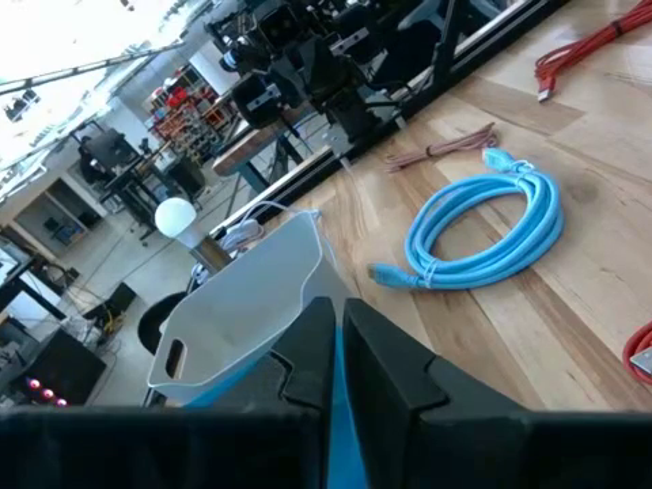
Looking at this photo, what's the depth of point (x=529, y=218), in cm? Format: JSON
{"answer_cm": 33.7}
Give me the difference in range between point (x=25, y=299) and point (x=222, y=344), the first being farther. In cm, please. Format: JSON
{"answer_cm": 333.3}
How far off is point (x=648, y=205) from whoever took this picture, in cm? Format: JSON
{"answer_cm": 29.9}
Which is the closer of the two, point (x=125, y=391) or point (x=178, y=216)? Format: JSON
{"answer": "point (x=178, y=216)"}
Estimate the distance that separates point (x=125, y=391) and point (x=184, y=165). In cm, please. Format: JSON
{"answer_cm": 347.0}
